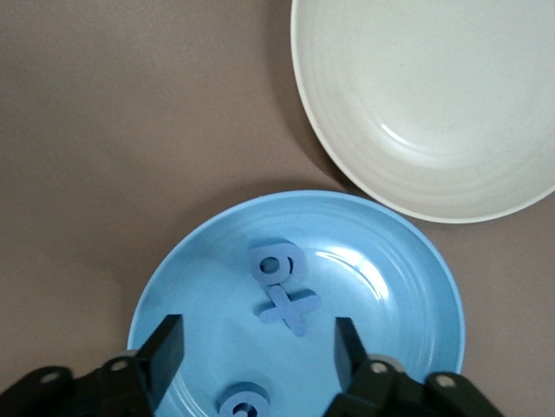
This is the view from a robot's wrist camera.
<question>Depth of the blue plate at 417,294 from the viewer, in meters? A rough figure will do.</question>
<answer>0.21 m.</answer>
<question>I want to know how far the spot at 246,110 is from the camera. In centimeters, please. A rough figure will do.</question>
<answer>19 cm.</answer>
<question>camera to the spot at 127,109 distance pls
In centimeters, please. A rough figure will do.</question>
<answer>18 cm.</answer>
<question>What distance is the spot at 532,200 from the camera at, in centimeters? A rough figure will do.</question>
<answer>19 cm.</answer>
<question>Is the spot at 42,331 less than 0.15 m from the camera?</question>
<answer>No.</answer>
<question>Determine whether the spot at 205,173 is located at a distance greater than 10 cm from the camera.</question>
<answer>Yes.</answer>
